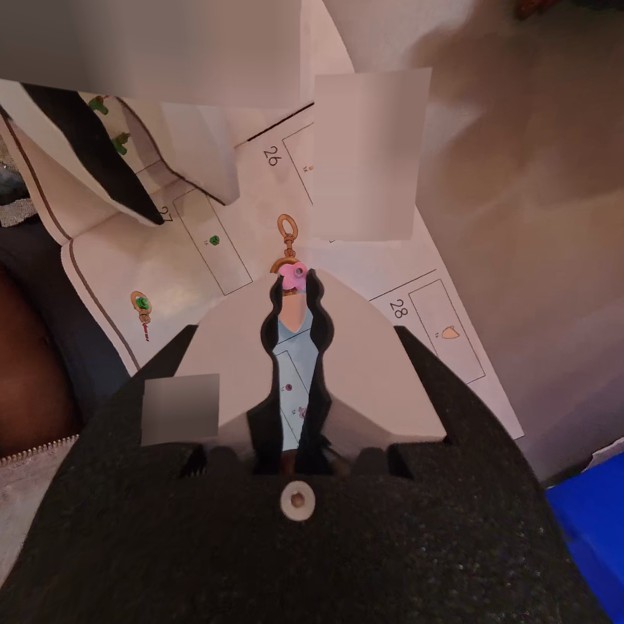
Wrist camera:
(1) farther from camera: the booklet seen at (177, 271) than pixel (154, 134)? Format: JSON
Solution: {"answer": true}
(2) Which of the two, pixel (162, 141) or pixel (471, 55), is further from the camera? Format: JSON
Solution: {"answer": "pixel (471, 55)"}
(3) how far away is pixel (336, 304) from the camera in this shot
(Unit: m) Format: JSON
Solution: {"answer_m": 0.104}
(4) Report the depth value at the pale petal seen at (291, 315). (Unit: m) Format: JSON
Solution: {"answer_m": 0.148}
